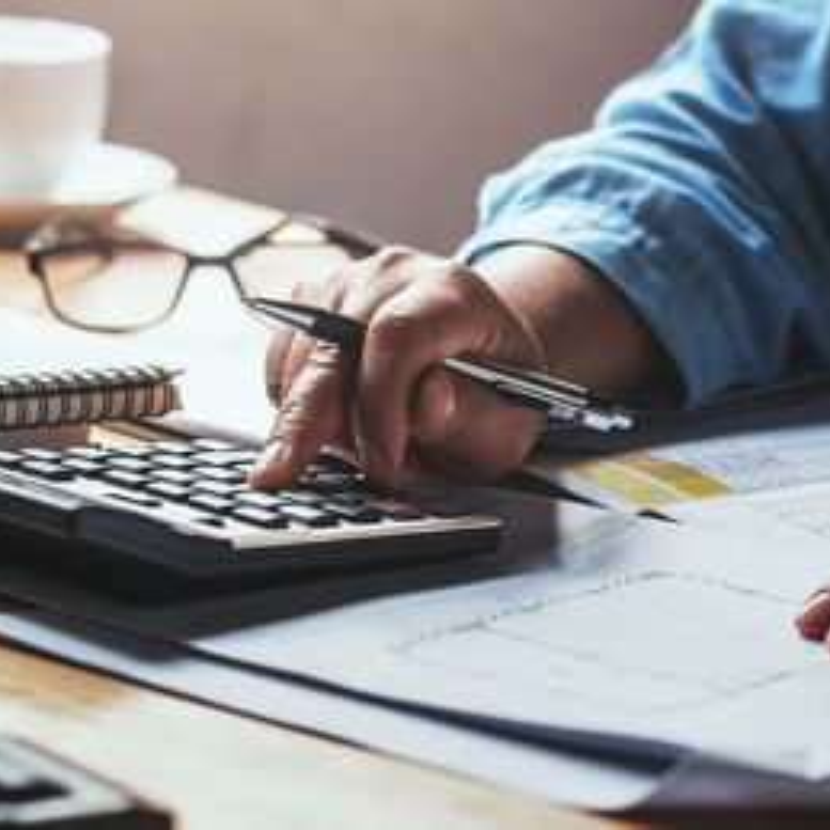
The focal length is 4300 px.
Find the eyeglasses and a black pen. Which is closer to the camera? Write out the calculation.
Eyeglasses: at (161, 270), depth ≈ 165.8 cm
Black pen: at (472, 370), depth ≈ 135.2 cm
Depths: 135.2 < 165.8
Closer: black pen
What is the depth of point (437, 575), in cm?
125.1
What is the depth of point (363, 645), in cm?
117.1
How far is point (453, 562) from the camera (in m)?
1.266
